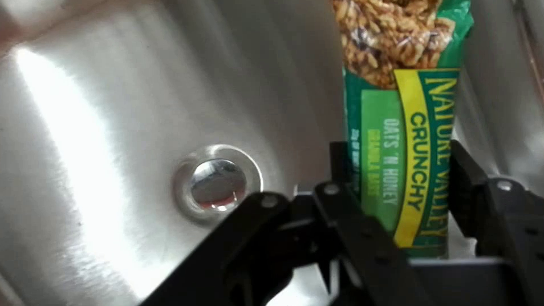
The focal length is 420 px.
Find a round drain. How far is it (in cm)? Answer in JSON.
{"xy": [216, 177], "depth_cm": 31.9}
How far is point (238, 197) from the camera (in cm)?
32.7
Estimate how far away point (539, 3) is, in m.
0.214
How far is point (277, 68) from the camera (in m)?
0.309
